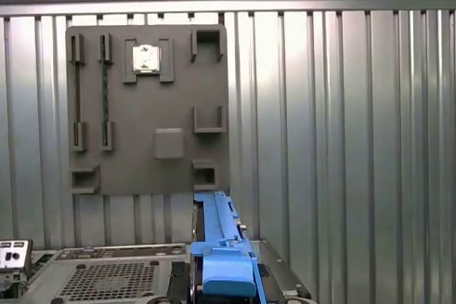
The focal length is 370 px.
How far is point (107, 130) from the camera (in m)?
0.46
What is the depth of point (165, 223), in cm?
49.0
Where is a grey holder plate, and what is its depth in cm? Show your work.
Location: (148, 111)
Opposite edges: (146, 25), (150, 193)
Apparent size = √((150 - 146)² + (193 - 25)²) = 168 px
Physical size ≈ 21.7 cm
Depth = focal length × physical size / apparent size = 370 × 21.7 / 168 = 47.8 cm
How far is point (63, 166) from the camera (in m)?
0.48
